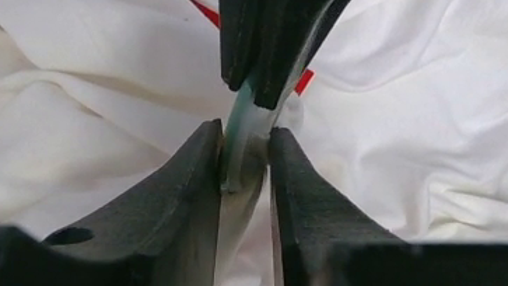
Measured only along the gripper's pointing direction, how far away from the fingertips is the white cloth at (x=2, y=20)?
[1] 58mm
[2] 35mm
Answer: 1
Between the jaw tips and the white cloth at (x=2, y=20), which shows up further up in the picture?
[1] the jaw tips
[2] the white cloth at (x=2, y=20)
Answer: 2
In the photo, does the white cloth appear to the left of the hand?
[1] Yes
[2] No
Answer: 1
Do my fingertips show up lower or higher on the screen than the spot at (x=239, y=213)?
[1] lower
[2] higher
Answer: 2
